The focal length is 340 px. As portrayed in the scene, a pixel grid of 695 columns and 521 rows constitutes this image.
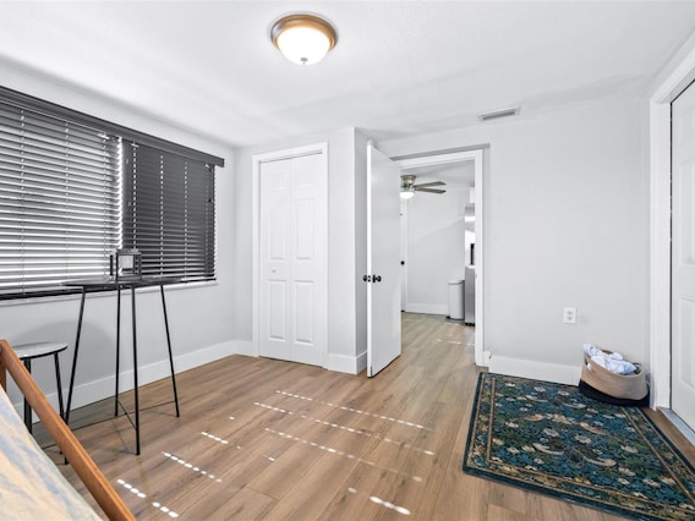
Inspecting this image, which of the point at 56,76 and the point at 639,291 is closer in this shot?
the point at 56,76

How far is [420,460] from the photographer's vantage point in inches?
71.9

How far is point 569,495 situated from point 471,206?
4.47 m

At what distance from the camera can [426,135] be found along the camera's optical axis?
345 centimetres

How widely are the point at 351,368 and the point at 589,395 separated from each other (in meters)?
1.87

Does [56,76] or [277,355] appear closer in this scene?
[56,76]

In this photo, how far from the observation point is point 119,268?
7.04ft

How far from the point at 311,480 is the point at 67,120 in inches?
112

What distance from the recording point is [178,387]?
2.81 meters

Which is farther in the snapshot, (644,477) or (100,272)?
(100,272)

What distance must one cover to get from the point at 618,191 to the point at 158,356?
13.5ft

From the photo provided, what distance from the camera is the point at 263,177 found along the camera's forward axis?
145 inches

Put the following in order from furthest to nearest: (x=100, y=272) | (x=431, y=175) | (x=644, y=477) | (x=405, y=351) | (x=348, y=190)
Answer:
(x=431, y=175) → (x=405, y=351) → (x=348, y=190) → (x=100, y=272) → (x=644, y=477)

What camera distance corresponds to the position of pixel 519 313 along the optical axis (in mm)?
3079

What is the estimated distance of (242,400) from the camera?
256 centimetres

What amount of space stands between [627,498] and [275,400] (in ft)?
6.78

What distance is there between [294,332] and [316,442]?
5.18 ft

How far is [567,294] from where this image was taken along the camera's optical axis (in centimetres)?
292

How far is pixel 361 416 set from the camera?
233cm

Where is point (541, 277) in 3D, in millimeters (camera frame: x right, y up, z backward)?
(1691, -145, -3007)

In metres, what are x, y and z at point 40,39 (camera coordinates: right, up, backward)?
(-1.70, 1.22, -1.83)

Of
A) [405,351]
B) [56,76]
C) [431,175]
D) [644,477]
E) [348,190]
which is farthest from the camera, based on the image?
[431,175]

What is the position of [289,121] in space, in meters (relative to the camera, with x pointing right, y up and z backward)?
(-0.53, 1.26, -3.06)
